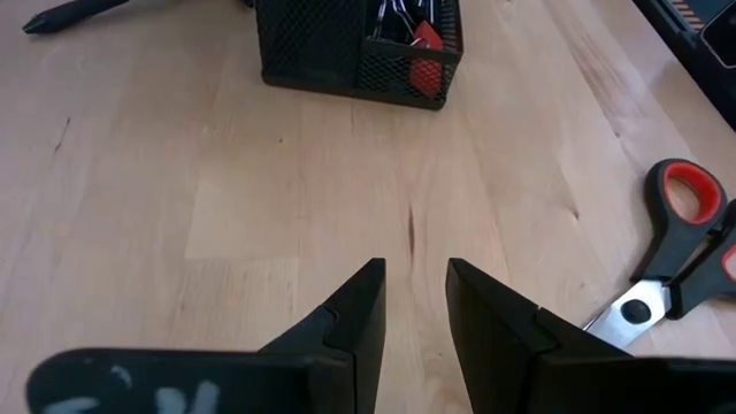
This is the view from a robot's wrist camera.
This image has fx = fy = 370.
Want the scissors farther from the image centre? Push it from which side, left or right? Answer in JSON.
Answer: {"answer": "left"}
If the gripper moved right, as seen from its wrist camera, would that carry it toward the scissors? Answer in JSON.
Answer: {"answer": "yes"}
